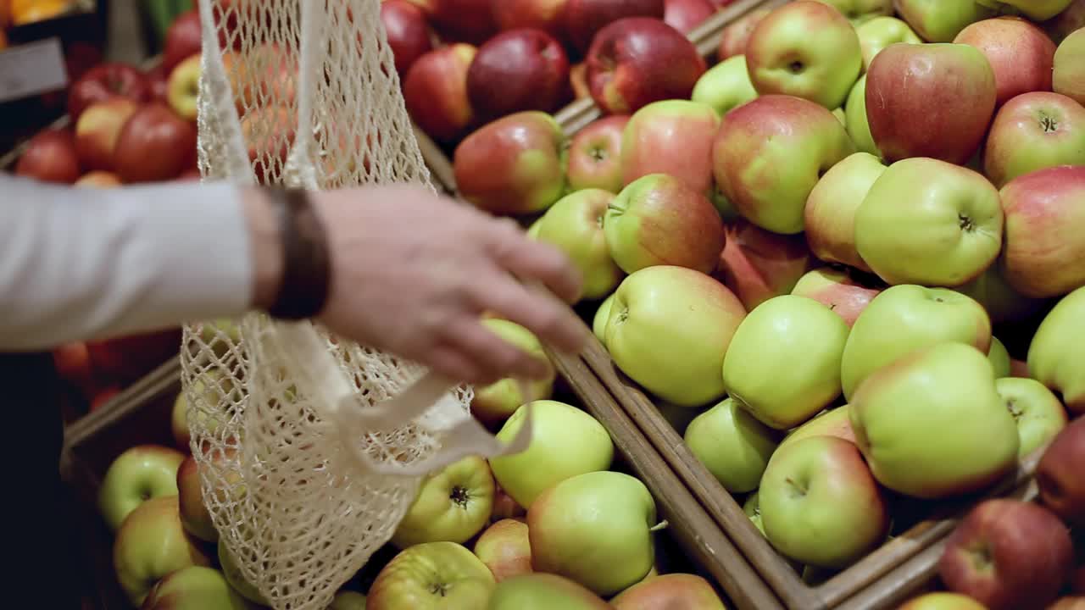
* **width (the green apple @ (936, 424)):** 0.081 m.
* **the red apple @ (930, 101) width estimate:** 0.071 m.
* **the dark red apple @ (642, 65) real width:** 0.079 m.
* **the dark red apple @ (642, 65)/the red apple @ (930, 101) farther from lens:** The dark red apple.
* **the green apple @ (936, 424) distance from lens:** 0.666 m.
